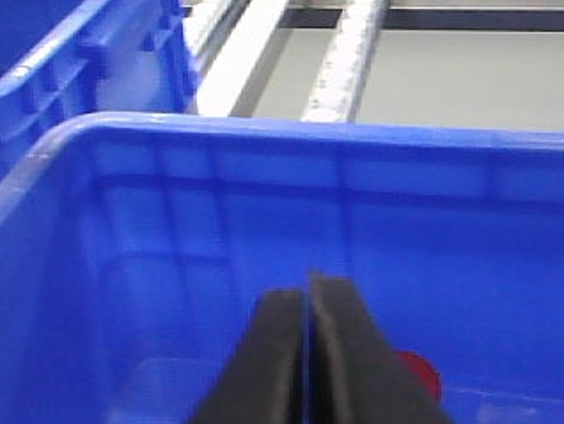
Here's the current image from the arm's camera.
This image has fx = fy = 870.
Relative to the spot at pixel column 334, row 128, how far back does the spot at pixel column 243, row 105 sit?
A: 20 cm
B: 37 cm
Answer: B
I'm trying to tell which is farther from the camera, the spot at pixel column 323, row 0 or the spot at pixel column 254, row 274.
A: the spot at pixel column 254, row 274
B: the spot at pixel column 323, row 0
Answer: B
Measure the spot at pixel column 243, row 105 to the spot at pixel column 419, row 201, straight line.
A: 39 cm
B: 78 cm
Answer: A
